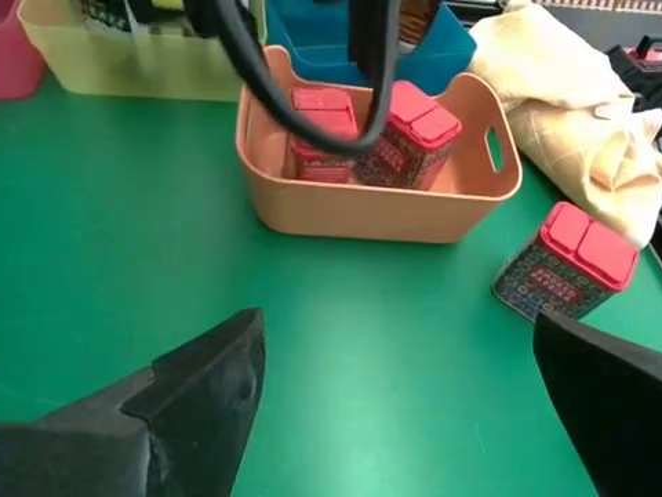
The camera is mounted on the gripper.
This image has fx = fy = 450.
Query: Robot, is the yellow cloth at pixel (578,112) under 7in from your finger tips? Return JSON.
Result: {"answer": false}
